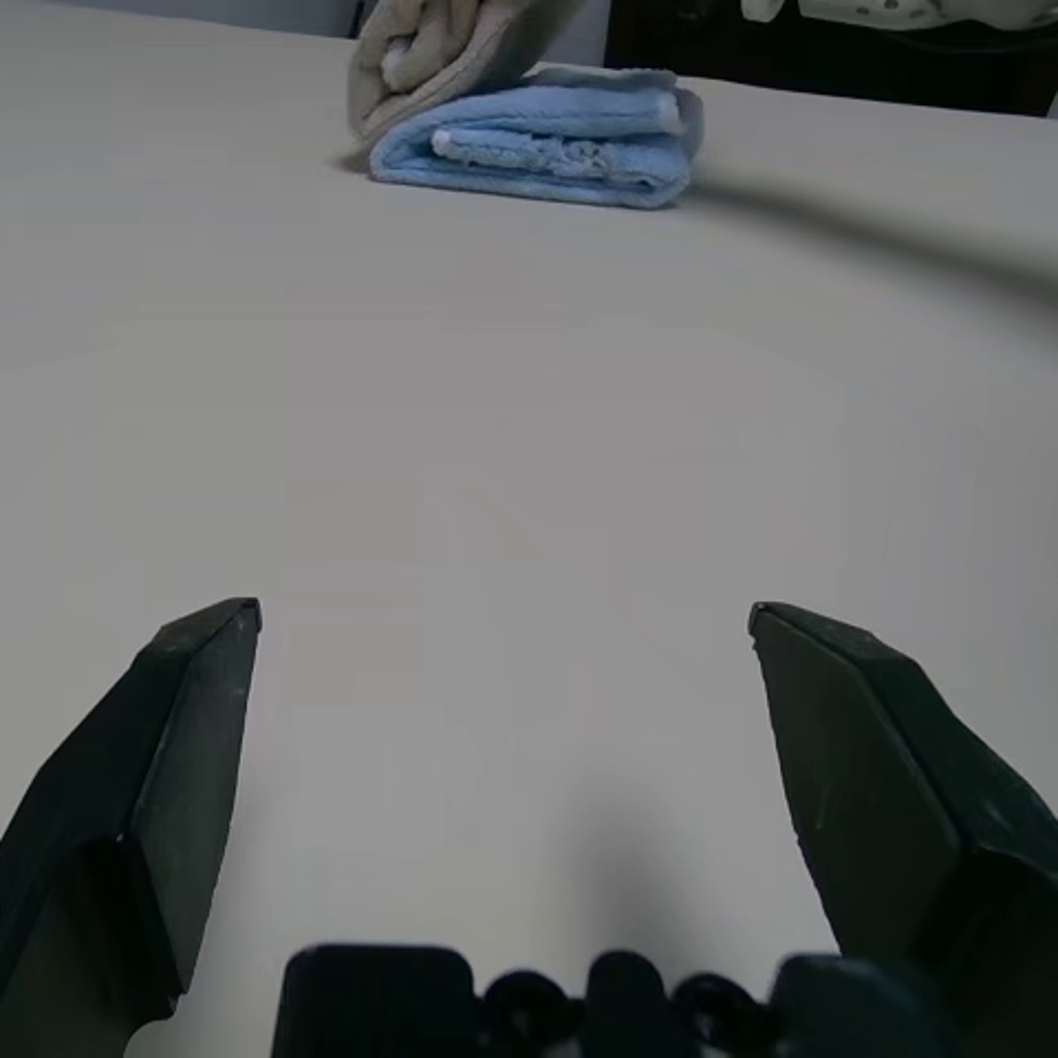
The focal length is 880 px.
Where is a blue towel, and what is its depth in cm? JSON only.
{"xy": [591, 137], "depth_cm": 44.9}
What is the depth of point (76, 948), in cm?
7.3
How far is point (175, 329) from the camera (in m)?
0.35
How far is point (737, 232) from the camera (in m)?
0.46
